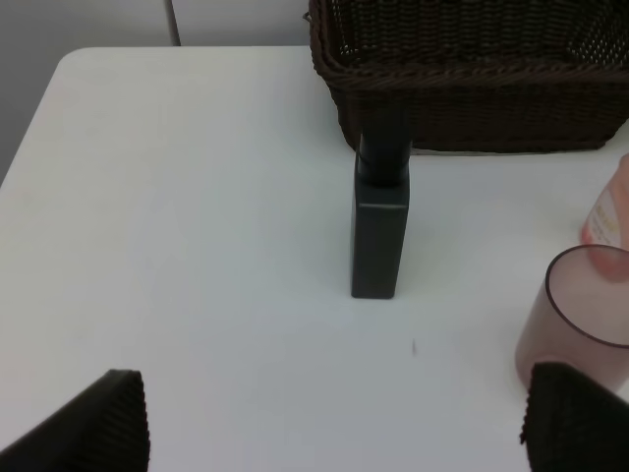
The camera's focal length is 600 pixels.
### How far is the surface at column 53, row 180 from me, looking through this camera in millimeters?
536 mm

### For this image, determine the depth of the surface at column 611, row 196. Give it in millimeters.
430 mm

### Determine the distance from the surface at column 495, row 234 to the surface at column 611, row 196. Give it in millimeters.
90 mm

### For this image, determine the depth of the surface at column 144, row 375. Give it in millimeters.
411 mm

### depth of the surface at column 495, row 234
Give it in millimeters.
485 mm

